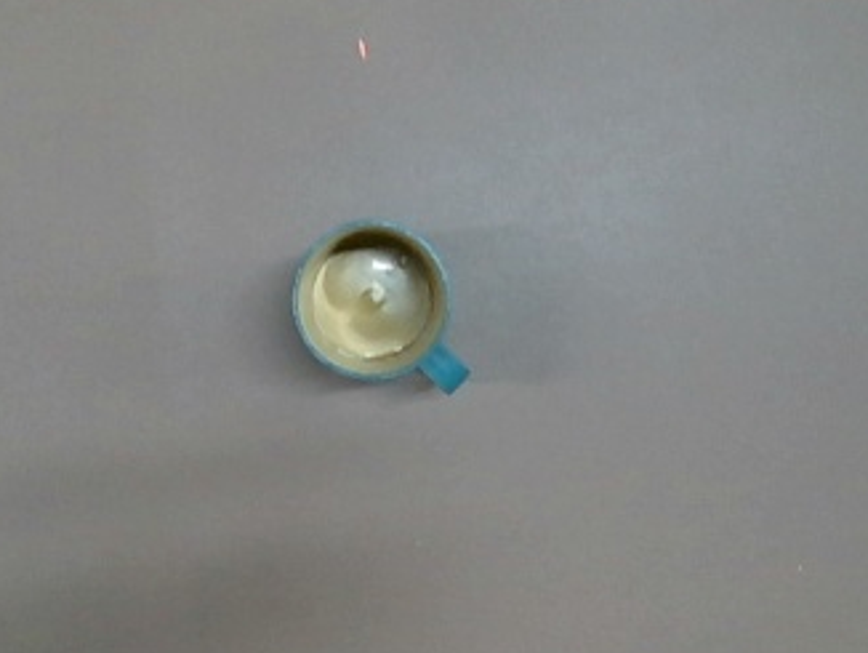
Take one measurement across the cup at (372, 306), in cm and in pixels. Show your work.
Actual size ~ 9.1 cm
Edges: (354, 222), (388, 379)
Size in pixels = sqrt((388 - 354)**2 + (379 - 222)**2) = 161 px
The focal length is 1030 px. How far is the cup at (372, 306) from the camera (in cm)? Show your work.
Depth = focal length * actual size / size in pixels = 1030 * 9.1 / 161 = 58.2 cm
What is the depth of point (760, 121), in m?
0.614
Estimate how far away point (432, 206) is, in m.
0.618
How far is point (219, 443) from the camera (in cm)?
62.4
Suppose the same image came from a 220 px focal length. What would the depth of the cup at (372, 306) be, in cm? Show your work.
Depth = focal length * actual size / size in pixels = 220 * 9.1 / 161 = 12.4 cm
